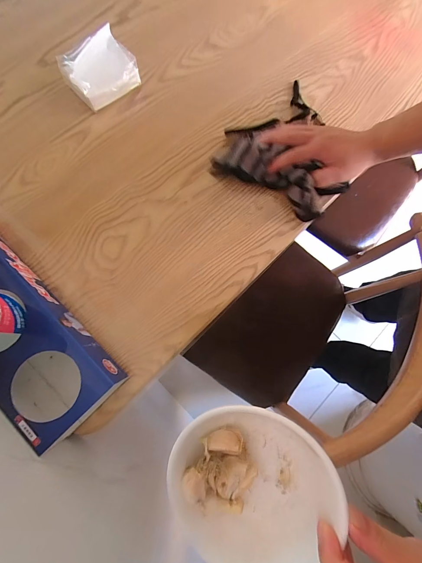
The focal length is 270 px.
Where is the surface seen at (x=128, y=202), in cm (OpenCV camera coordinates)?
(-12.8, -12.2, 42.5)

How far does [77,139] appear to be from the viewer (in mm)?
447

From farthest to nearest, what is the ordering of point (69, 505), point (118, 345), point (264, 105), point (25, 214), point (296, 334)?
point (296, 334)
point (264, 105)
point (25, 214)
point (118, 345)
point (69, 505)

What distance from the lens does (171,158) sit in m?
0.443

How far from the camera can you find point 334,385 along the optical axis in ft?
3.326

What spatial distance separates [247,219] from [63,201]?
284mm

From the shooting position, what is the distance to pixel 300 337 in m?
0.724

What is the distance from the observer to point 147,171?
43.9cm

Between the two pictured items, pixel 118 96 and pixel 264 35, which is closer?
pixel 118 96

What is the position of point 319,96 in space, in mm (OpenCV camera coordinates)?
(192, -327, 487)

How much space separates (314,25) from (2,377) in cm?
74.4

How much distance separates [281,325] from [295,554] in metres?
0.523

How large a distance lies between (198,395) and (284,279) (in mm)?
561

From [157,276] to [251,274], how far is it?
13.7 centimetres

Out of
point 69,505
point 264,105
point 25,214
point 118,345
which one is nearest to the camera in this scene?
point 69,505

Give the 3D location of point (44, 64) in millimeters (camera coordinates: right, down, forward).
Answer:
(-296, -386, 490)

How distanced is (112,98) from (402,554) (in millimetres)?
635

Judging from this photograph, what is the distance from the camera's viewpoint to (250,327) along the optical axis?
715mm

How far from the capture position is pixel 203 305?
0.396 metres

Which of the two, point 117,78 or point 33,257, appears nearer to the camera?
point 33,257

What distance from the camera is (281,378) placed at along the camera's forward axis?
2.253ft

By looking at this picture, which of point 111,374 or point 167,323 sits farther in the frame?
point 167,323

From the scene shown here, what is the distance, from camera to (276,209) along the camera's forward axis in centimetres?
43.5
